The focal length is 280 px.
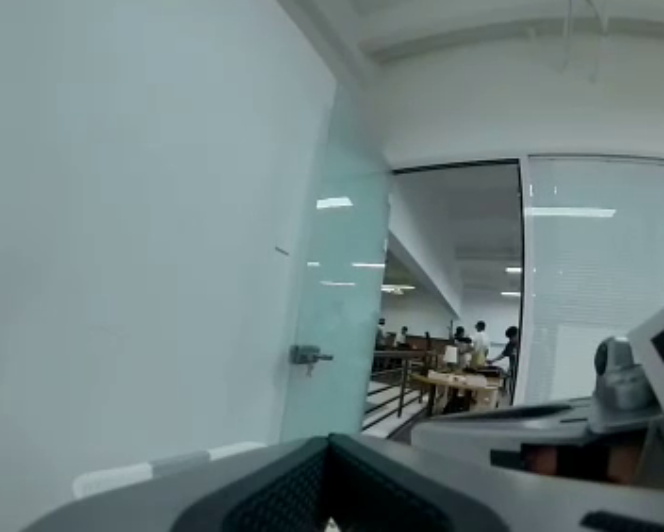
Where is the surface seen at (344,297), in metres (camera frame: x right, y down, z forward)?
(0.062, 0.158, 1.437)

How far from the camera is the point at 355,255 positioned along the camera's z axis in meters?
1.545

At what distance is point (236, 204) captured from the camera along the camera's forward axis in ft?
3.134

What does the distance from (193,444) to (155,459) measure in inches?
5.45

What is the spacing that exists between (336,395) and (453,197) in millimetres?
2578

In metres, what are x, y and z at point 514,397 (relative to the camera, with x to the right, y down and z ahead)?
(1.015, 0.705, 1.323)

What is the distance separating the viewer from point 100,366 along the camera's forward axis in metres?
0.563

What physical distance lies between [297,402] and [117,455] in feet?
2.303

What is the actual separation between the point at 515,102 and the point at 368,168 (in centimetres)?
123.3

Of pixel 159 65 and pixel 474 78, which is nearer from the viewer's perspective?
pixel 159 65

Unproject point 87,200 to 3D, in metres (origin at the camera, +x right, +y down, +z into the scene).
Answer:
(-0.576, -0.169, 0.552)

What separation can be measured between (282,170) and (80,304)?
2.838ft

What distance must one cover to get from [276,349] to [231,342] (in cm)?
24.9

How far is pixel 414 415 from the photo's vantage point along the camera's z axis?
3533mm

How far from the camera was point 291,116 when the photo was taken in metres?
1.188

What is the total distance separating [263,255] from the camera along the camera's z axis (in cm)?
107.0

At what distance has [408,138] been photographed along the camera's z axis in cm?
206.4

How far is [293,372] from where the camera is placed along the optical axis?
108.7cm

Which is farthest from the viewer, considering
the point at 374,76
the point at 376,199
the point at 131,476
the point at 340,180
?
the point at 374,76

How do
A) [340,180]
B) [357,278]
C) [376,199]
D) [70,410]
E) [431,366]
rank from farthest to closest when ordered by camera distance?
[431,366], [376,199], [357,278], [340,180], [70,410]

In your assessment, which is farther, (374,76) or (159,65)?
(374,76)

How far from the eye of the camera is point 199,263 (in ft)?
2.724

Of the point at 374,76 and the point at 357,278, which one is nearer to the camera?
the point at 357,278
